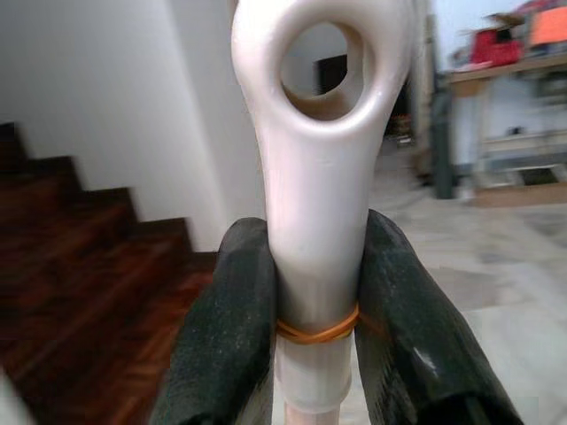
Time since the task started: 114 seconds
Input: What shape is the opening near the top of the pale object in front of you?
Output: Round or oval
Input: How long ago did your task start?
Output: The task started 114 seconds ago.
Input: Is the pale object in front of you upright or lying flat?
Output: It is upright, with its rounded end at the top.
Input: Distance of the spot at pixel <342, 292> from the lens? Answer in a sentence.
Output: The spot at pixel <342, 292> is at a depth of 3 inches.
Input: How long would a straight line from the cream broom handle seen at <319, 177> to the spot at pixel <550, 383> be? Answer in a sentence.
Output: Between the cream broom handle seen at <319, 177> and the spot at pixel <550, 383>, the distance is 43 inches.
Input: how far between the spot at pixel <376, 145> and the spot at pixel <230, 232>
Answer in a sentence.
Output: The distance of the spot at pixel <376, 145> from the spot at pixel <230, 232> is about 2 inches.
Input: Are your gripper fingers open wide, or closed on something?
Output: Closed on the pale handle
